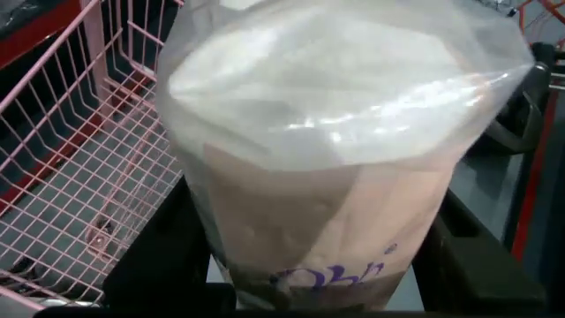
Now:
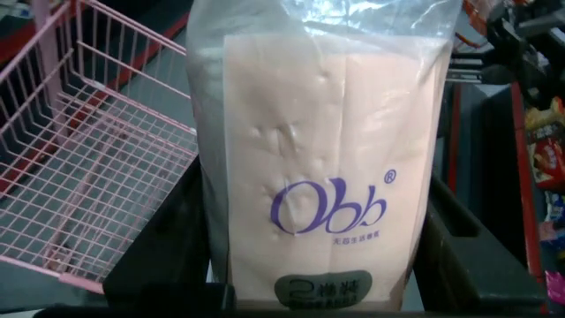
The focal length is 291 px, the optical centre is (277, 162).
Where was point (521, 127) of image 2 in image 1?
out of view
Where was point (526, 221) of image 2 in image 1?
out of view
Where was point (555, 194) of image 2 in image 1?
out of view
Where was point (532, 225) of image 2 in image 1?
out of view
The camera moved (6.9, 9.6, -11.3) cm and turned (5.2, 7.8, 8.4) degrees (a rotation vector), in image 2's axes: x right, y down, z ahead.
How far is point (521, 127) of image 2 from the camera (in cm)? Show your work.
Match in image 1: out of view, so can't triangulate
Estimated depth ≈ 116.2 cm
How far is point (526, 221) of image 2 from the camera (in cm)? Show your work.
Match in image 1: out of view, so can't triangulate
Estimated depth ≈ 98.5 cm
